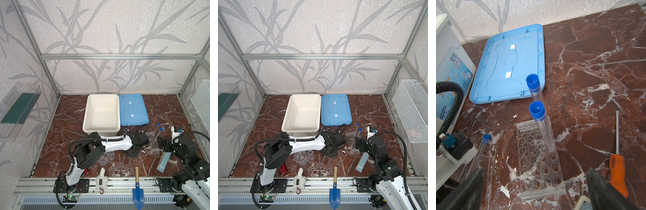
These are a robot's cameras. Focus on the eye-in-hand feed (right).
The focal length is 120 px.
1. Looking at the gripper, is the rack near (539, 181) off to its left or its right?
right
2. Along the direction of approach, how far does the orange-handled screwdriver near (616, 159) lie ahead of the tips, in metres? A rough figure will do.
0.08 m
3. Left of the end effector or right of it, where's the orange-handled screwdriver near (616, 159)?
right
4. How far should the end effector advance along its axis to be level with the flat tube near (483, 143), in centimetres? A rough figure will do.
17 cm
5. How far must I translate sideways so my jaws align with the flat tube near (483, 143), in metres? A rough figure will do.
left: 0.13 m
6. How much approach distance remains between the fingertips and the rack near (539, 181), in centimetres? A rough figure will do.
8 cm
